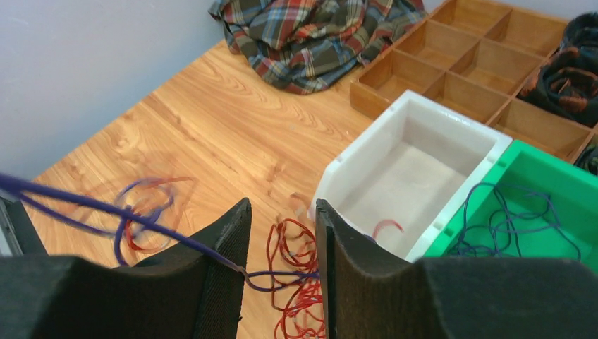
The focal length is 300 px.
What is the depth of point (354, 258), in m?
0.08
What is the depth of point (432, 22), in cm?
45.8
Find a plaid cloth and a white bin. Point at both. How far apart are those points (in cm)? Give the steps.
Plaid cloth: pixel (559, 88), depth ~ 35.4 cm
White bin: pixel (403, 174), depth ~ 37.8 cm
Difference in the image plane ~ 20.4 cm
Depth difference = 37.8 - 35.4 = 2.4 cm
Distance = sqrt(difference in the image plane**2 + depth difference**2) = sqrt(20.4**2 + 2.4**2) = 20.5 cm
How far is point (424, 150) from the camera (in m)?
0.39
